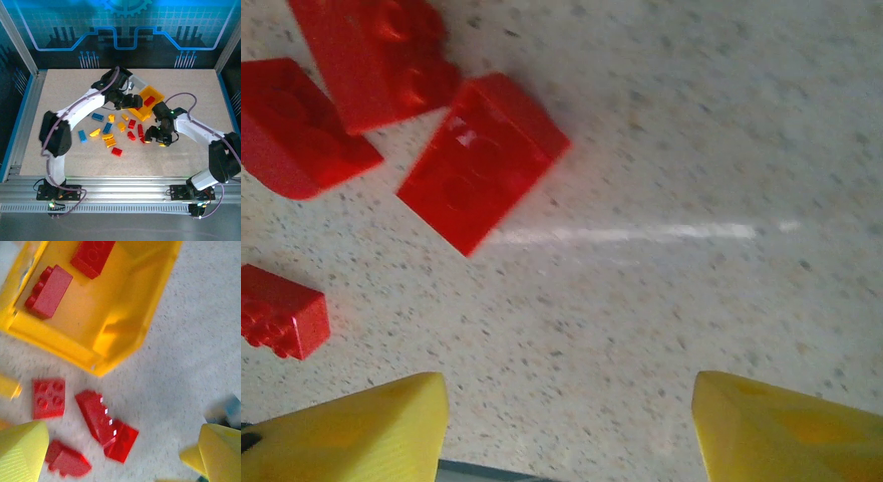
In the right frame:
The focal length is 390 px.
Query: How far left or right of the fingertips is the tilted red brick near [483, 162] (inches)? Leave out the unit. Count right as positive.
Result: -1.0
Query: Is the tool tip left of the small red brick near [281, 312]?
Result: No.
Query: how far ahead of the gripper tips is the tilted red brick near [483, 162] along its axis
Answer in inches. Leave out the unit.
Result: 1.7
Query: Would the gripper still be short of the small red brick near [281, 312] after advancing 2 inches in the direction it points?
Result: Yes.
